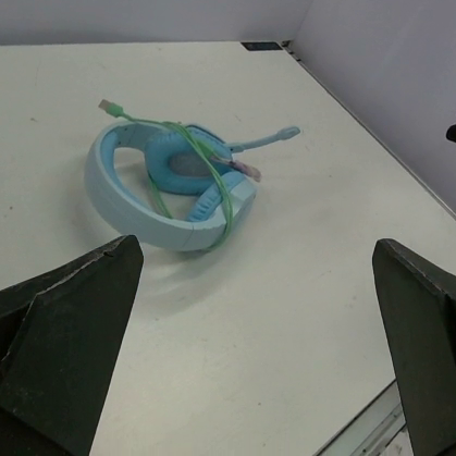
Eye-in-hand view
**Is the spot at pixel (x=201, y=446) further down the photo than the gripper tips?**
Yes.

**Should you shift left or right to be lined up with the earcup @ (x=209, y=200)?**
The answer is left.

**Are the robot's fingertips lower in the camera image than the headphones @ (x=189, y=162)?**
Yes.

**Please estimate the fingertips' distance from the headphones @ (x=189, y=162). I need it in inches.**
About 16.2 inches.

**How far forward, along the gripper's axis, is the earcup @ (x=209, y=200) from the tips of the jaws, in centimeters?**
21.9 centimeters along the approach axis.

